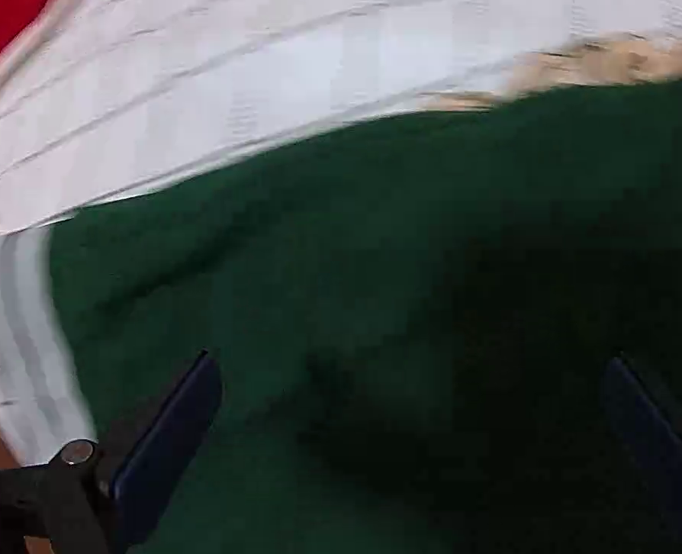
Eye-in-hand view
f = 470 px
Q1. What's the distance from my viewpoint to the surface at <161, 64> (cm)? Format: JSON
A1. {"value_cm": 25.0}

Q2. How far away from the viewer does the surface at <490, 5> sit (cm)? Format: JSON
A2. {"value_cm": 19.7}

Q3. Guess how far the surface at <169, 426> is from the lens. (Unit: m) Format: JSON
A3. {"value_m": 0.087}

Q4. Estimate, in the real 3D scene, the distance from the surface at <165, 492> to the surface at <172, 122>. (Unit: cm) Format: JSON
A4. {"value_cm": 21.2}

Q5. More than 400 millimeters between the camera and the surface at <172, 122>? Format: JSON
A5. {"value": false}

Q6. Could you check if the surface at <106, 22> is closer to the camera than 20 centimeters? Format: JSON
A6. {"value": false}

